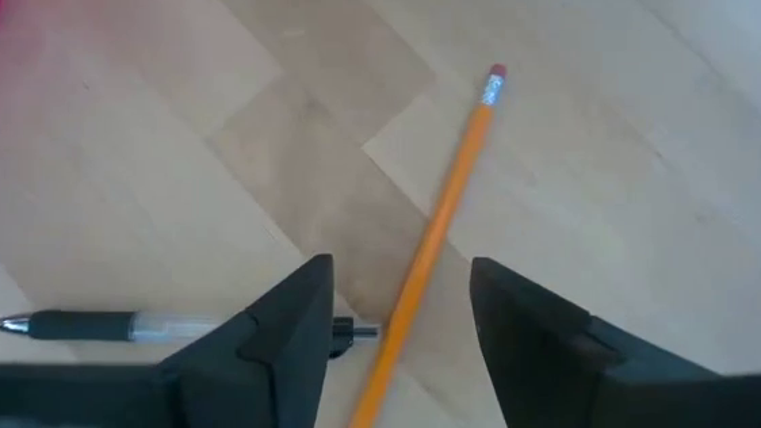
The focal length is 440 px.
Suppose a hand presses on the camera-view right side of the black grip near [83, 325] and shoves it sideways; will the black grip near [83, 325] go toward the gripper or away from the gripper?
Away from the gripper.
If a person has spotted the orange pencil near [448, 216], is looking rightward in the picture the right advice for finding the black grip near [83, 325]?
No.
